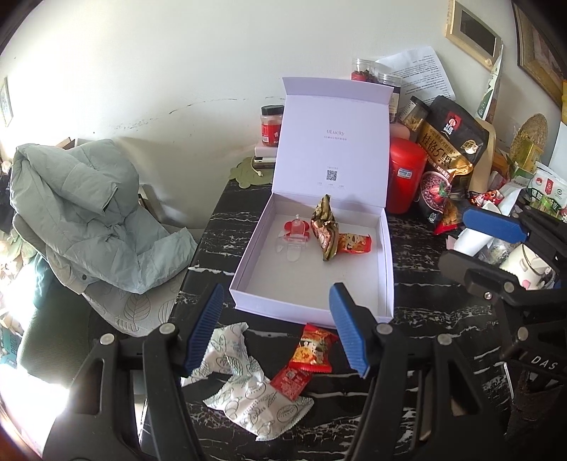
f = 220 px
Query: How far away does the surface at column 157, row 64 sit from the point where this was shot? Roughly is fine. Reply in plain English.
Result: 17 inches, roughly.
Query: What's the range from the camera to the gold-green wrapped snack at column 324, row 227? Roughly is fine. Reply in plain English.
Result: Close to 14 inches.
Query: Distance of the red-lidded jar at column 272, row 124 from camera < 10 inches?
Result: no
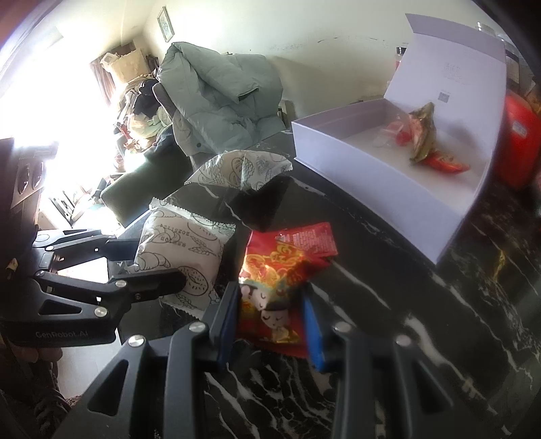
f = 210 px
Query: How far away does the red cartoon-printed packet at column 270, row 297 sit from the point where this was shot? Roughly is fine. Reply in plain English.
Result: 4 inches, roughly.
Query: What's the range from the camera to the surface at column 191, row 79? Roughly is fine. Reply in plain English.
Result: Close to 22 inches.
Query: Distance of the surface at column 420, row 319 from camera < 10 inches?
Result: yes
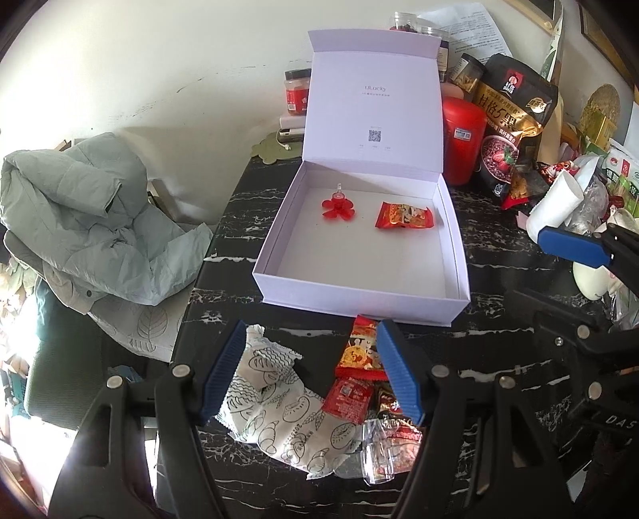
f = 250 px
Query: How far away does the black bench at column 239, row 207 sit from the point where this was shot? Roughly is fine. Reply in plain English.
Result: 16 inches, roughly.
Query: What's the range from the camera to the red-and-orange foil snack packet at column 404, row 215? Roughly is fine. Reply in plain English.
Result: Close to 13 inches.
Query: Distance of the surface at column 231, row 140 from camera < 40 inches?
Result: yes
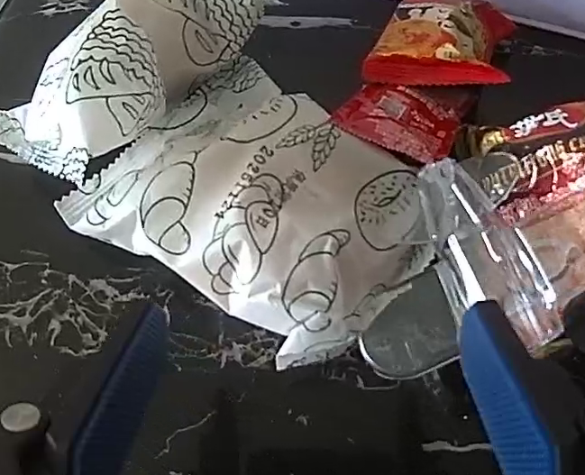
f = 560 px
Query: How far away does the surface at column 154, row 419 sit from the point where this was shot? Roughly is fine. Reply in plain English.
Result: 7 inches, roughly.
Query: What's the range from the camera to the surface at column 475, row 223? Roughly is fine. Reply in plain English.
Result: Close to 6 inches.
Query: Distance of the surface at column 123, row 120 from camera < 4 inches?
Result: no
